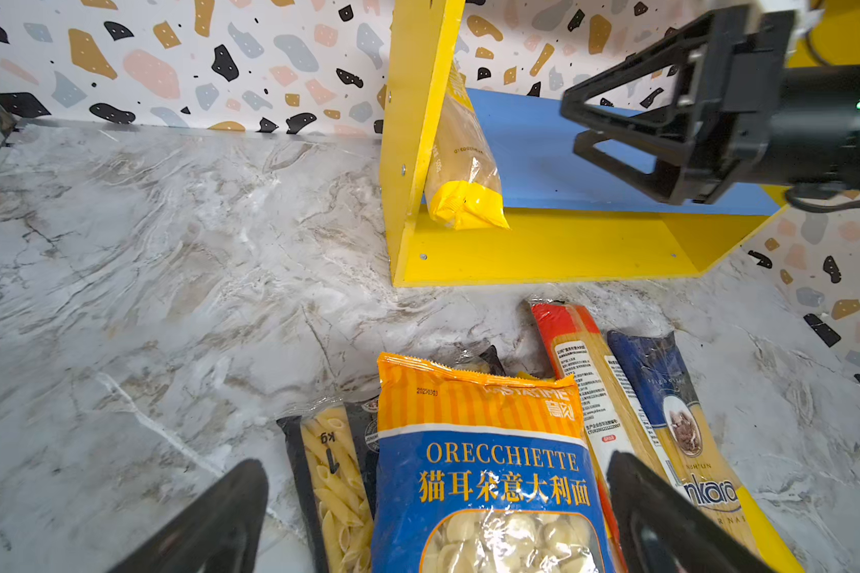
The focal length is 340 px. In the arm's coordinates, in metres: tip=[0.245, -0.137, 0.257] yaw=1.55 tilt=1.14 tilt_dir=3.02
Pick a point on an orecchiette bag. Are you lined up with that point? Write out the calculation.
Orecchiette bag: pixel (485, 416)
Going straight down, the gripper lands at: (379, 535)
Error right in the picture ≈ 0.070 m
Error up in the picture ≈ 0.067 m
Picture right, in the arm's axes = (cos(yaw), sin(yaw)) = (cos(1.55), sin(1.55)) = (0.021, 1.000)
Picture up, in the arm's axes = (-sin(yaw), cos(yaw)) = (-1.000, 0.021)
Move = error right * picture right + error up * picture up = 0.070 * (0.021, 1.000) + 0.067 * (-1.000, 0.021) = (-0.066, 0.071) m
New position = tip + move = (0.245, -0.137) + (-0.066, 0.071) = (0.179, -0.066) m
Distance to move = sqrt((-0.066)^2 + 0.071^2) = 0.097 m
Lined up (within 0.02 m)? 0.097 >= 0.02, so no
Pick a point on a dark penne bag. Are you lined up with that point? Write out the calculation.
Dark penne bag: pixel (326, 470)
Going straight down, the gripper lands at: (379, 535)
Error right in the picture ≈ -0.041 m
Error up in the picture ≈ 0.042 m
Picture right, in the arm's axes = (cos(yaw), sin(yaw)) = (cos(1.55), sin(1.55)) = (0.021, 1.000)
Picture up, in the arm's axes = (-sin(yaw), cos(yaw)) = (-1.000, 0.021)
Move = error right * picture right + error up * picture up = -0.041 * (0.021, 1.000) + 0.042 * (-1.000, 0.021) = (-0.043, -0.040) m
New position = tip + move = (0.245, -0.137) + (-0.043, -0.040) = (0.202, -0.177) m
Distance to move = sqrt((-0.043)^2 + (-0.040)^2) = 0.059 m
Lined up (within 0.02 m)? 0.059 >= 0.02, so no
